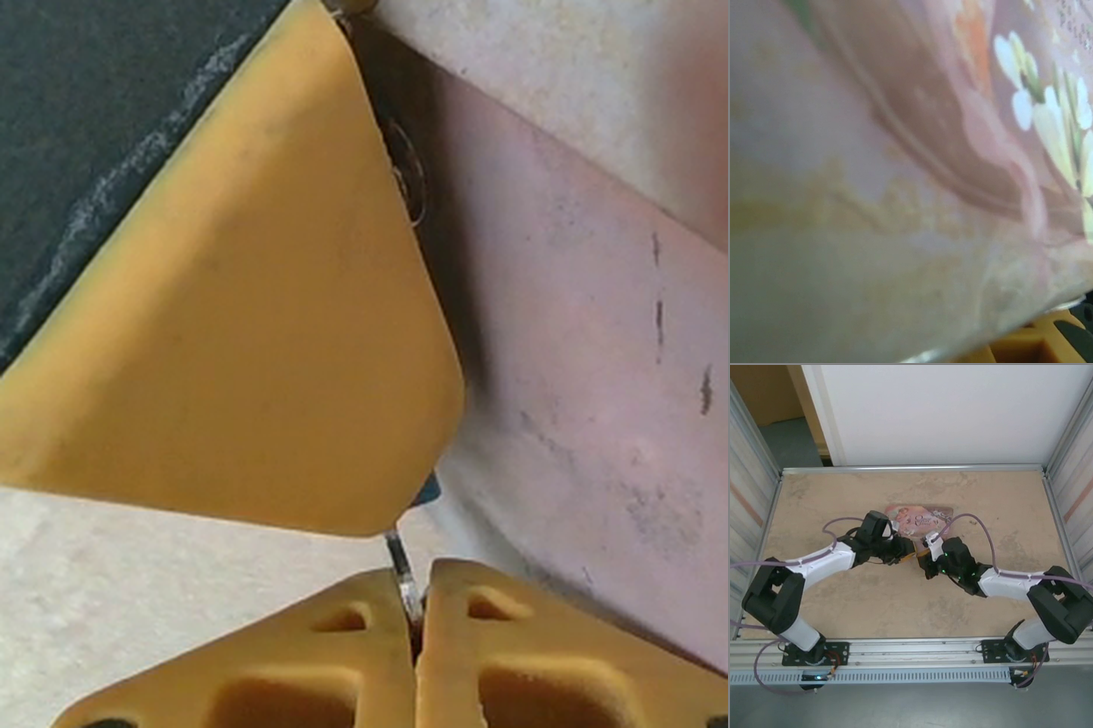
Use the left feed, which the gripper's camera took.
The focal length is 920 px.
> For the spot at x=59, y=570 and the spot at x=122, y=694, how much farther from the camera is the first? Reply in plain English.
The spot at x=59, y=570 is more remote from the camera than the spot at x=122, y=694 by 14.7 cm.
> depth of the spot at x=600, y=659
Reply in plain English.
The spot at x=600, y=659 is at a depth of 7.4 cm.
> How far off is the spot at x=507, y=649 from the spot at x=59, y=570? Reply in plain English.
Measured point to point, the spot at x=59, y=570 and the spot at x=507, y=649 are 16.6 cm apart.
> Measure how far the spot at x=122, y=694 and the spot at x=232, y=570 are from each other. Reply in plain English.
The distance from the spot at x=122, y=694 to the spot at x=232, y=570 is 13.7 cm.
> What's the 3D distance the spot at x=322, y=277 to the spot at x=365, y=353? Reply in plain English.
The straight-line distance between the spot at x=322, y=277 and the spot at x=365, y=353 is 0.8 cm.
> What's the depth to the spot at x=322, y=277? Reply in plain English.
The spot at x=322, y=277 has a depth from the camera of 6.4 cm.
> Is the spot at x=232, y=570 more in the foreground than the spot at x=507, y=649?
nope
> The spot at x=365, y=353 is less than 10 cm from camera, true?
yep
